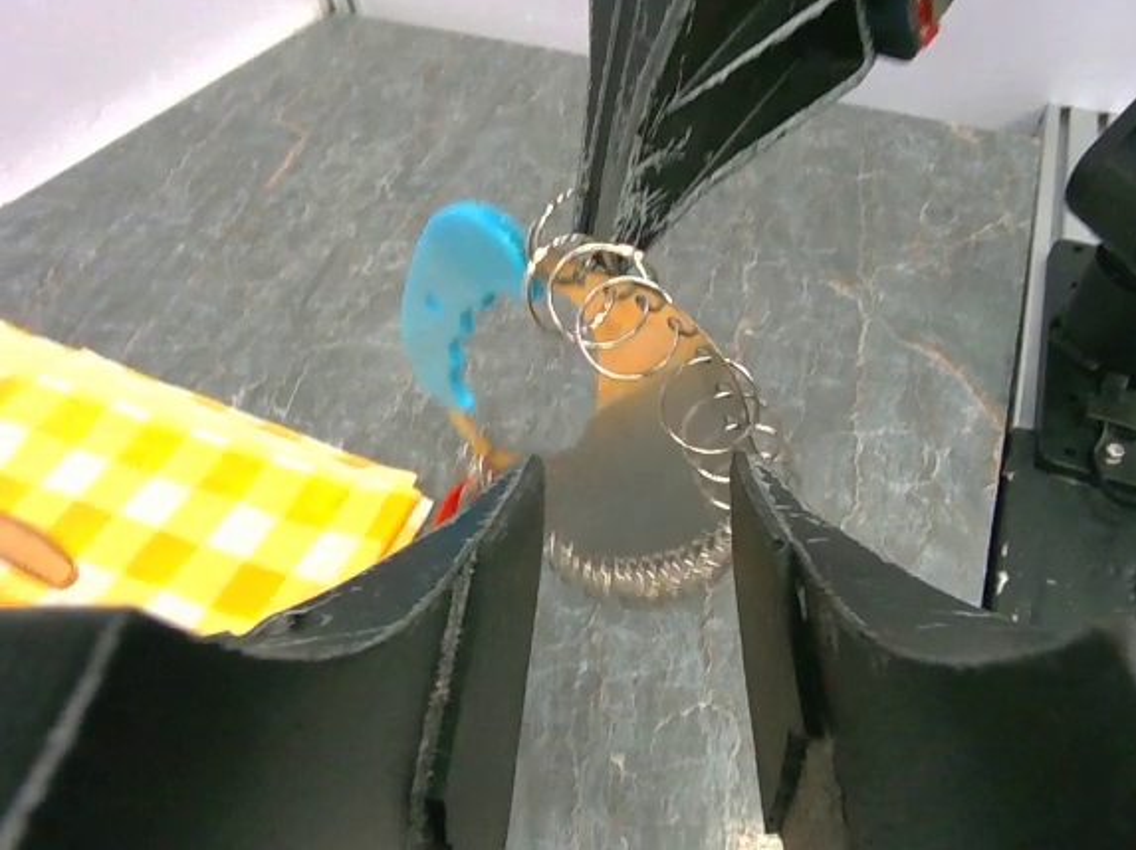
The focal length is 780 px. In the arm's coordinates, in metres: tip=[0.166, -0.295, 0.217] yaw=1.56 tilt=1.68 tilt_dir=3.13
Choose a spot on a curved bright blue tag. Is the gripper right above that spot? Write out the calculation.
Curved bright blue tag: pixel (468, 264)
Spot straight below the gripper: (659, 810)
Offset right in the picture ~ -0.045 m
Offset up in the picture ~ 0.071 m
Picture right, in the arm's axes = (cos(yaw), sin(yaw)) = (cos(1.56), sin(1.56)) = (0.011, 1.000)
Picture up, in the arm's axes = (-sin(yaw), cos(yaw)) = (-1.000, 0.011)
Move = offset right * picture right + offset up * picture up = -0.045 * (0.011, 1.000) + 0.071 * (-1.000, 0.011) = (-0.071, -0.044) m
Goal = tip + move = (0.166, -0.295) + (-0.071, -0.044) = (0.095, -0.339) m
Length of the move = sqrt((-0.071)**2 + (-0.044)**2) = 0.084 m
Lined up (within 0.02 m)? 0.084 >= 0.02, so no
